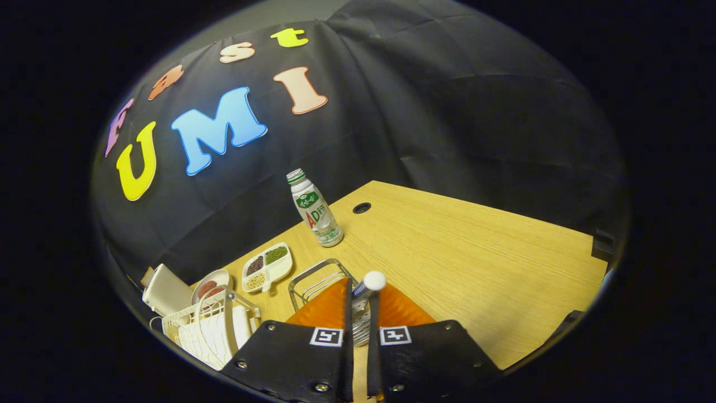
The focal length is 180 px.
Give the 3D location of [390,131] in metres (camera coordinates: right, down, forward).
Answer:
(0.126, -0.414, 0.779)

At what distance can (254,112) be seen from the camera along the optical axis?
53.1 centimetres

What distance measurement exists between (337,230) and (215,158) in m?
0.569

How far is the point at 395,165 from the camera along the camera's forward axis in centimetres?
86.5

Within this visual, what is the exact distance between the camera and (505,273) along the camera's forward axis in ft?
0.539

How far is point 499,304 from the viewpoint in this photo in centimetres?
13.3

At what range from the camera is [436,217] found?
34.6 cm

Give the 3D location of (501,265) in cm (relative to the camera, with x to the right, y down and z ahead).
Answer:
(18.2, 8.5, 17.9)

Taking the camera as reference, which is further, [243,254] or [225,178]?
[243,254]

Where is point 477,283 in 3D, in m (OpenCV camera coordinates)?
(0.142, 0.106, 0.177)

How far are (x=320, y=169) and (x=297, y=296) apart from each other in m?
0.577

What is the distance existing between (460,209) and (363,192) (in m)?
0.370

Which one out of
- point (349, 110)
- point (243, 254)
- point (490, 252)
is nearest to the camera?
point (490, 252)

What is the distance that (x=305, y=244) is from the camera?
0.435m

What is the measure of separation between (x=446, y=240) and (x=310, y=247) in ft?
0.980

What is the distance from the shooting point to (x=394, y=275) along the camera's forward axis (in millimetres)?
254

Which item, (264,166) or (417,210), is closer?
(417,210)

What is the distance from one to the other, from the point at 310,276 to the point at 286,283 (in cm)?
5.9

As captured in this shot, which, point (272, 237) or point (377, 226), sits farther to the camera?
point (272, 237)

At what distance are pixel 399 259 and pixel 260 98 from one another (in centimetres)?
81.0

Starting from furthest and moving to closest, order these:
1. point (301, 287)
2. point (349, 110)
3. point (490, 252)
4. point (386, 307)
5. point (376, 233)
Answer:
1. point (349, 110)
2. point (376, 233)
3. point (301, 287)
4. point (490, 252)
5. point (386, 307)

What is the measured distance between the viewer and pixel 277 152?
2.032 ft

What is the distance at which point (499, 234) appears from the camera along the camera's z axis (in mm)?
227
